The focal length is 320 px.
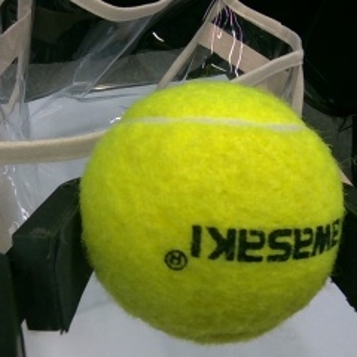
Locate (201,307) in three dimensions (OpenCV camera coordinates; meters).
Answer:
(0.005, 0.026, 0.065)

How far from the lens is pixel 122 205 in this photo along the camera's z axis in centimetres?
6.6

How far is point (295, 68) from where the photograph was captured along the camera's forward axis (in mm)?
243

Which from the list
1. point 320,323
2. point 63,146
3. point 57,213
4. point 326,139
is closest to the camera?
point 57,213

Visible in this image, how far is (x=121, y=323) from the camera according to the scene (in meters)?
0.289

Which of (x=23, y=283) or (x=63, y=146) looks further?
(x=63, y=146)

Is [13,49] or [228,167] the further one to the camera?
[13,49]

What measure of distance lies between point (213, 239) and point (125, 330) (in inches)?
10.33

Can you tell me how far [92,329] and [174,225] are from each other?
26.3 centimetres

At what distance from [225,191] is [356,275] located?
45 mm

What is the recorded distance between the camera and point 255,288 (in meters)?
0.062

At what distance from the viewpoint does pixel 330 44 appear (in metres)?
1.323

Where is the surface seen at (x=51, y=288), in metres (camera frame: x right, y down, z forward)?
(-0.026, 0.023, 0.067)

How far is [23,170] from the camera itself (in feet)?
1.166

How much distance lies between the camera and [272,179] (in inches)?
2.43

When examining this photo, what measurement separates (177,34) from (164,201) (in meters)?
0.359

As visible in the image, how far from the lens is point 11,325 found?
0.050 m
